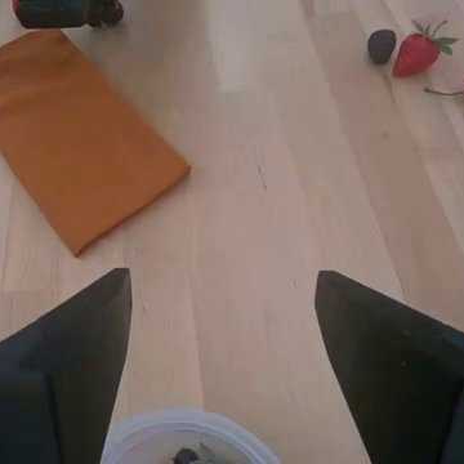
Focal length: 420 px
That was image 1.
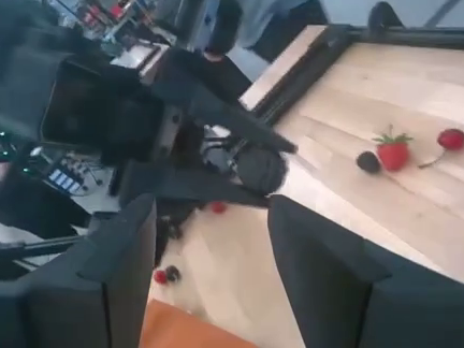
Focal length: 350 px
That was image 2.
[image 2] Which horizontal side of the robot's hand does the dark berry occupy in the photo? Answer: right
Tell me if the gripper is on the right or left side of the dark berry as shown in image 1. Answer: left
